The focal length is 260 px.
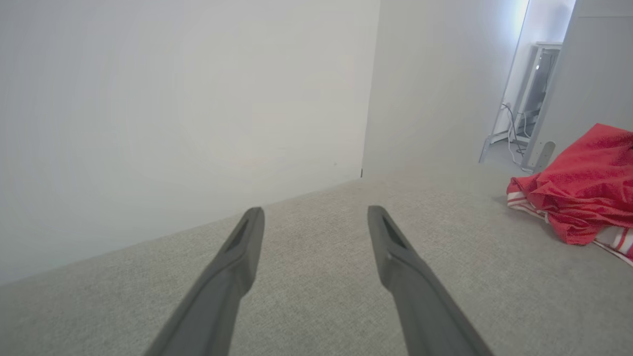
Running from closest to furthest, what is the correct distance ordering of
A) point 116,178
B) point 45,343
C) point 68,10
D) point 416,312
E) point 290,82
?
point 416,312 < point 45,343 < point 68,10 < point 116,178 < point 290,82

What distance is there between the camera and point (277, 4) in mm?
437

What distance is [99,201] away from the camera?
389mm

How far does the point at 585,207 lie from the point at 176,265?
454 mm

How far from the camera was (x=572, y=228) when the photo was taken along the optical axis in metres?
0.291

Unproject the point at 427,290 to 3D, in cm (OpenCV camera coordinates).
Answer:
(2.7, 2.8, 6.5)

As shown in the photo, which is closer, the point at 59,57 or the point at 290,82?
the point at 59,57

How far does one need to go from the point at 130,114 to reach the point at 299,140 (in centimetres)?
31.6

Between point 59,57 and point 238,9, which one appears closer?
point 59,57

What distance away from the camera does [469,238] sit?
280mm

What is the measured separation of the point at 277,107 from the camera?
0.521m

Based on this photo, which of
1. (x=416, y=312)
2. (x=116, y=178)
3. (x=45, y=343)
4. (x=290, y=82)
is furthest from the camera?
(x=290, y=82)

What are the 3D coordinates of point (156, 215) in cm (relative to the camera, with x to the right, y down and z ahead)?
(-27.6, 6.4, 44.9)

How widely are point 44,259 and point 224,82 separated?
0.381 m

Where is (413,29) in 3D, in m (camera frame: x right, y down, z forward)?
(0.252, -0.389, 0.659)

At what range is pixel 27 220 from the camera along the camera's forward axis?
342 millimetres

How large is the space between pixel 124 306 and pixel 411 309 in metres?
0.236

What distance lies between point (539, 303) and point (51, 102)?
1.871ft

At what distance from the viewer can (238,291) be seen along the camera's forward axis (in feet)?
0.250

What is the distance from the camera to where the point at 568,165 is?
13.20 inches

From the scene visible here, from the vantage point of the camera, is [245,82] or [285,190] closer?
[245,82]

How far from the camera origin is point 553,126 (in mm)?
995

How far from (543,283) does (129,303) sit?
0.355 m
